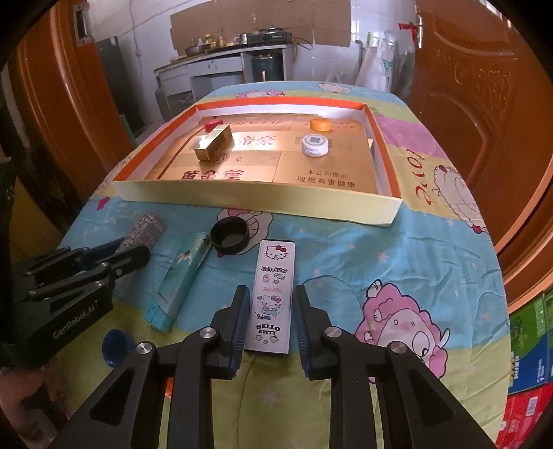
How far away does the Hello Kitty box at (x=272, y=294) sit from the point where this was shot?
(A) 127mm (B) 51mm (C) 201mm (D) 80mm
A
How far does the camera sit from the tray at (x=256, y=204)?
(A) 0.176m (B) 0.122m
A
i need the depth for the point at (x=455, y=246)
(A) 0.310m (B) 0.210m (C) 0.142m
C
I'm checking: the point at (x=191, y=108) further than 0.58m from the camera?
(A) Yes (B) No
B
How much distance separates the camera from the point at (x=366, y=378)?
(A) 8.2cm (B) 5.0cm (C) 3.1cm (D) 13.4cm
B
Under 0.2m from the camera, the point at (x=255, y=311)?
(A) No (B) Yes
B
